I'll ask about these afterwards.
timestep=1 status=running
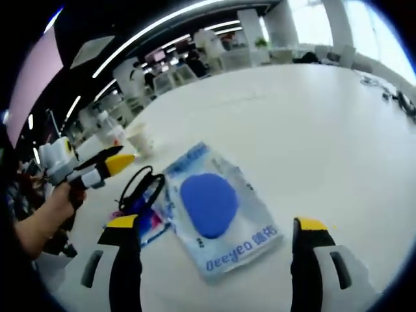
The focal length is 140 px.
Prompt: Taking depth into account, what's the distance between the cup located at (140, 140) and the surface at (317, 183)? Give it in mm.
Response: 378

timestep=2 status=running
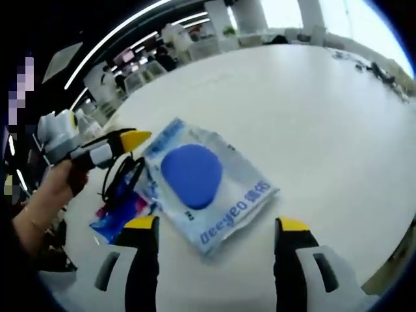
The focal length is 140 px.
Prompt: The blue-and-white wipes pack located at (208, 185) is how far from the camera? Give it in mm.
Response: 159

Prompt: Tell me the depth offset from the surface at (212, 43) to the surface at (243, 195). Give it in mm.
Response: -1382

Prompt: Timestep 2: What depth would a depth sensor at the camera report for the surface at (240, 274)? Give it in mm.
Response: 97

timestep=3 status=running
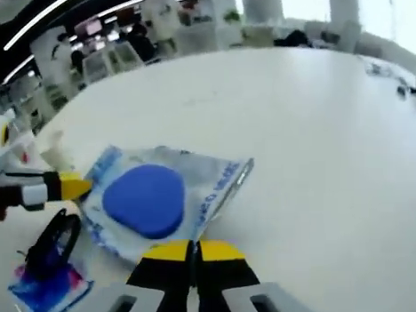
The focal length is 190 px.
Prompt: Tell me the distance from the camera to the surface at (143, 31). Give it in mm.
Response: 2014

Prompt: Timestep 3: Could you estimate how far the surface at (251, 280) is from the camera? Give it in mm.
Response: 68

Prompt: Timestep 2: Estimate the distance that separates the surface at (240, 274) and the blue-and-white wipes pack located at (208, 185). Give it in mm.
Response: 107

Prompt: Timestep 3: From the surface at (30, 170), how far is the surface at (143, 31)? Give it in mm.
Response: 2576

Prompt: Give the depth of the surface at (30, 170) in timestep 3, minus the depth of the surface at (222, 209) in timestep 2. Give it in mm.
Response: 29

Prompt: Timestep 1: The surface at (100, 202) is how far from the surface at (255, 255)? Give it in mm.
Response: 412

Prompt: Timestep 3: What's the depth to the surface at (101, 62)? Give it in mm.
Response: 2349

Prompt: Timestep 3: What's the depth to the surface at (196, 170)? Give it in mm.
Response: 173

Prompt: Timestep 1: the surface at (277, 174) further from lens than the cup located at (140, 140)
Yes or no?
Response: no

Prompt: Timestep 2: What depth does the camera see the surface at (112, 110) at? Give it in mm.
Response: 2763

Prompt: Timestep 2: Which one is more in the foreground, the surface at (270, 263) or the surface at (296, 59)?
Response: surface at (270, 263)

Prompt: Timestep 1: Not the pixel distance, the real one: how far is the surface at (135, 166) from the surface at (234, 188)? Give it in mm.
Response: 295

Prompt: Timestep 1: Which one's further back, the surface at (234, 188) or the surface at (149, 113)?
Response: surface at (149, 113)

